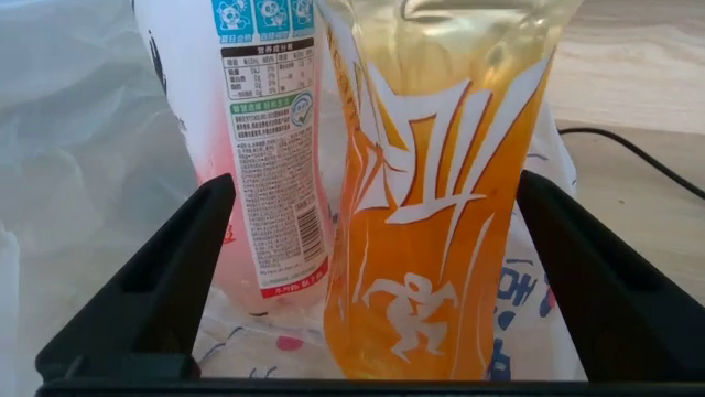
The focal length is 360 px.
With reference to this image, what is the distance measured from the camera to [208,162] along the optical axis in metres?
0.134

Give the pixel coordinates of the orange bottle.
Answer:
(442, 221)

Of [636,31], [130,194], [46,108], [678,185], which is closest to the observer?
[46,108]

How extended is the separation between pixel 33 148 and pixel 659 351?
238 mm

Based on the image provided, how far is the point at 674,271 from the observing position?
212 mm

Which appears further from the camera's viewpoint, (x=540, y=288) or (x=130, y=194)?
(x=130, y=194)

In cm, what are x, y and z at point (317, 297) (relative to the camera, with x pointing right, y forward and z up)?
(-1.7, 18.1, -5.0)

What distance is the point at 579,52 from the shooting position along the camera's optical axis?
0.378 metres

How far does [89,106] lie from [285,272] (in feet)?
0.436

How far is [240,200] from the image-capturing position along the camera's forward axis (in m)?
0.140

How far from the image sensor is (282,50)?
0.114m

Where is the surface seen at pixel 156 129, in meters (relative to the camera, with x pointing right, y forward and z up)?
(-0.121, 0.224, 0.042)

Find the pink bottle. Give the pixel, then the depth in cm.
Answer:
[270, 165], 13.5 cm

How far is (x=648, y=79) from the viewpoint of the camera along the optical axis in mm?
371

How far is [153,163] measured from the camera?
22.5 cm

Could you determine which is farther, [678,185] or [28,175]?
[678,185]

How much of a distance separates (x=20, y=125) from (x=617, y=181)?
1.282 feet

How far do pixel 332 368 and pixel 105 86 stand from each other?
0.176 m

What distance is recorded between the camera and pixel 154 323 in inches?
2.67
